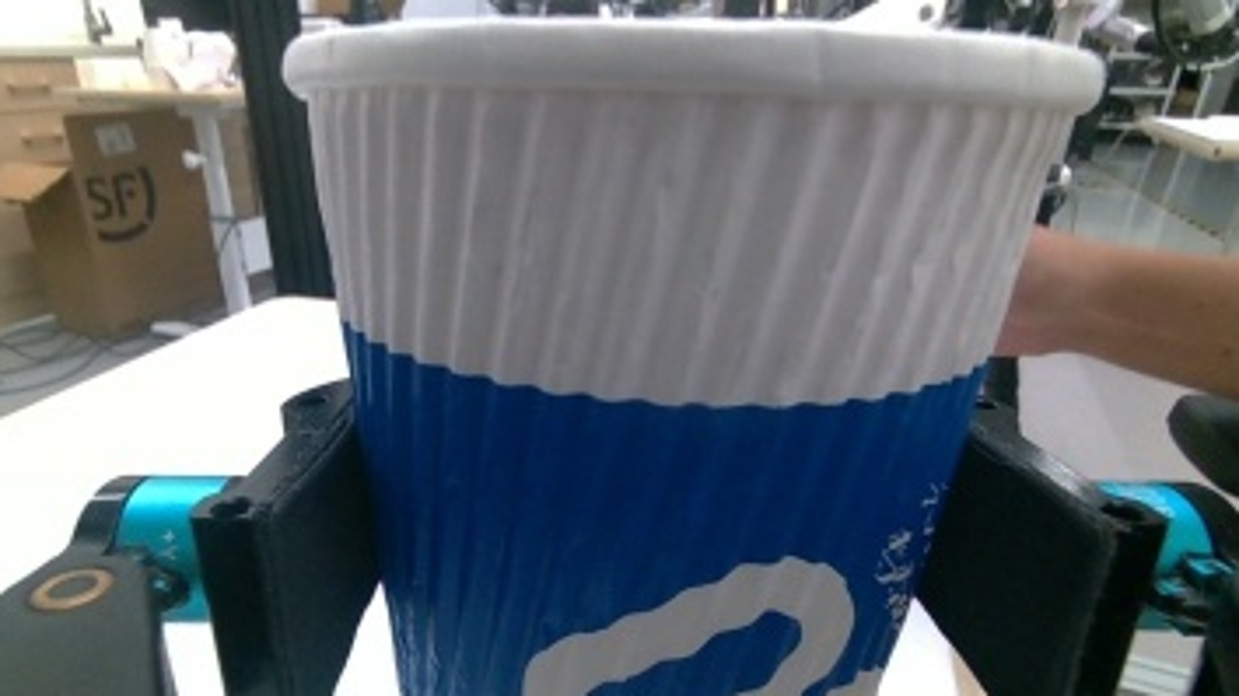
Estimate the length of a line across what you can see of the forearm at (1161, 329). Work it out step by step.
Physical span ≈ 5.4 cm
Endpoints: (1152, 375), (1177, 251)
Span in pixels = sqrt((1177 - 1152)^2 + (375 - 251)^2) = 126 px
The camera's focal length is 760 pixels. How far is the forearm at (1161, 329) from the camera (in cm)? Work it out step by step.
Distance from the camera = focal length * physical span / span in pixels = 760 * 5.4 / 126 = 32.6 cm
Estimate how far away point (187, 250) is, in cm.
249.4
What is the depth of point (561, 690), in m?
0.075
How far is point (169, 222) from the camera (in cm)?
241.8
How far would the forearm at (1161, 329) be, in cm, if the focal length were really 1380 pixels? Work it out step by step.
Distance from the camera = focal length * physical span / span in pixels = 1380 * 5.4 / 126 = 59.1 cm
